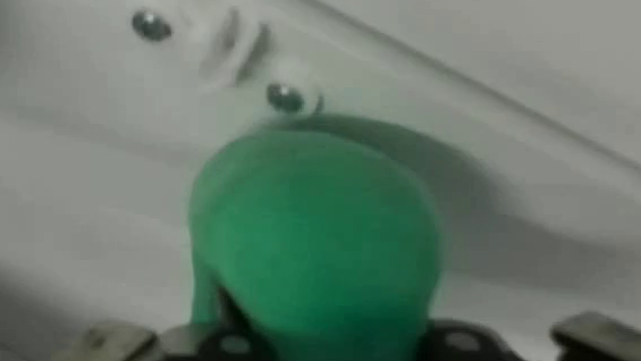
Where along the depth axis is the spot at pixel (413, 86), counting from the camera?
16.3cm
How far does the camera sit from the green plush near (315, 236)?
14.7cm
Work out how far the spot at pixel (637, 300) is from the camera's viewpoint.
19.1cm
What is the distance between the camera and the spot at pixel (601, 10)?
17.4cm
